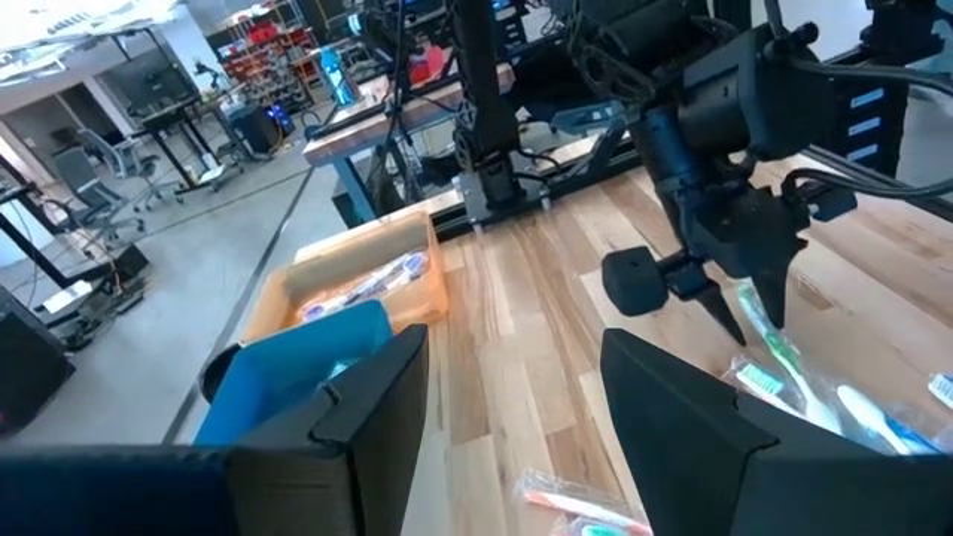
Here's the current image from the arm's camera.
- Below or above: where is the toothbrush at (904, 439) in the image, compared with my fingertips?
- Below.
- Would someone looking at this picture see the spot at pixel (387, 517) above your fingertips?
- No.
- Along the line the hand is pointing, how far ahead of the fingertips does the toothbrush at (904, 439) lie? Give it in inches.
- 5.7 inches.
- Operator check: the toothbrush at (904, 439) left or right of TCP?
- Right.
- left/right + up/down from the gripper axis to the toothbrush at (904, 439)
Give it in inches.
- 9.8 inches right and 5.5 inches down.
